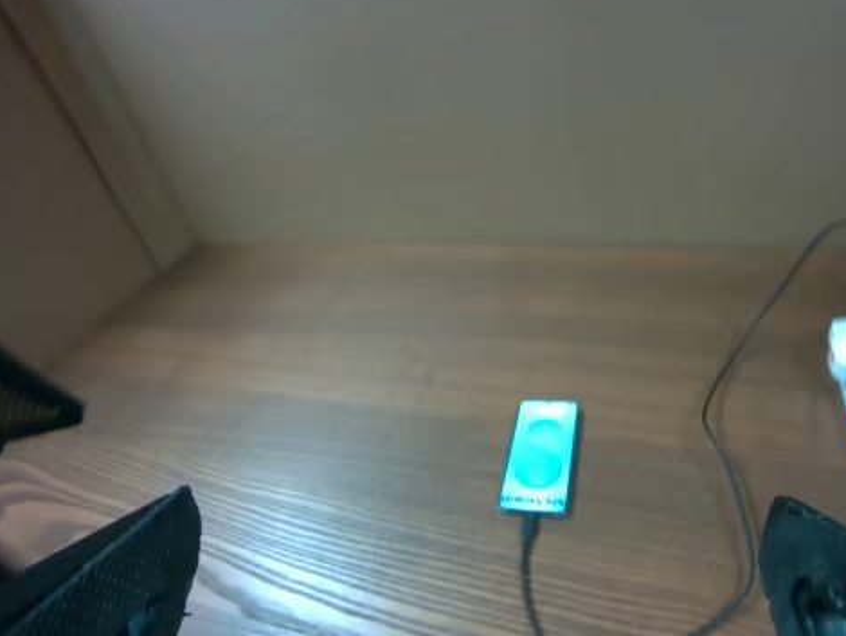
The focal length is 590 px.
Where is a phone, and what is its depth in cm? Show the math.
Position in the image: (548, 422)
Edge pixels: (509, 451), (575, 460)
Apparent size = √((575 − 509)² + (460 − 451)²) = 67 px
Physical size ≈ 7.1 cm
Distance from the camera = focal length × physical size / apparent size = 590 × 7.1 / 67 = 62.5 cm
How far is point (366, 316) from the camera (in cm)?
89.0
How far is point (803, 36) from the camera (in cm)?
67.3
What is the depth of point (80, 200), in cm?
98.1
